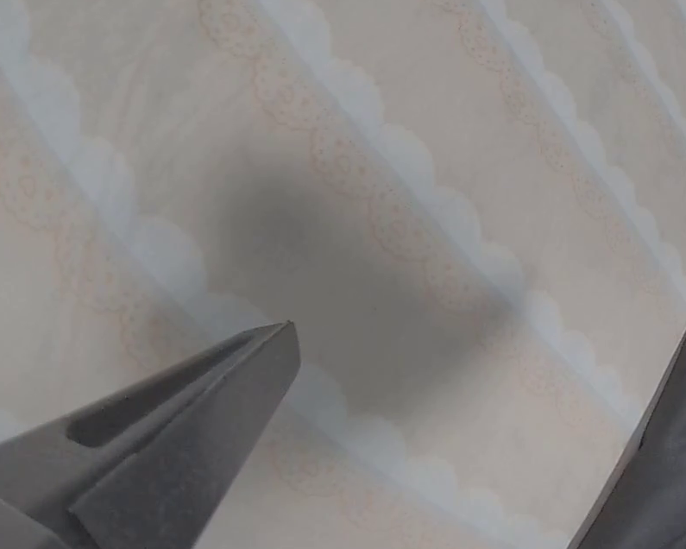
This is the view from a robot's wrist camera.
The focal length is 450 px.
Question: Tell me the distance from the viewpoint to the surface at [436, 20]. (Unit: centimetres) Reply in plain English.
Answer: Along the camera's viewing axis, the surface at [436, 20] is 15cm out.

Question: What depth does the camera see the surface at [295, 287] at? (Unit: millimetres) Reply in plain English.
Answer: Looking through the camera, the surface at [295, 287] is about 145mm away.

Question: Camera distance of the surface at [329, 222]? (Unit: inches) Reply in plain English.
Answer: Along the camera's viewing axis, the surface at [329, 222] is 6in out.

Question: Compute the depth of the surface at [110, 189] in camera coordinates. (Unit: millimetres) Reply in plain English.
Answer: The camera is separated from the surface at [110, 189] by 126mm.

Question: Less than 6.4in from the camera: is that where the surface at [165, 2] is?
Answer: Yes.

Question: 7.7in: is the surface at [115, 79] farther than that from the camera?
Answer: No.

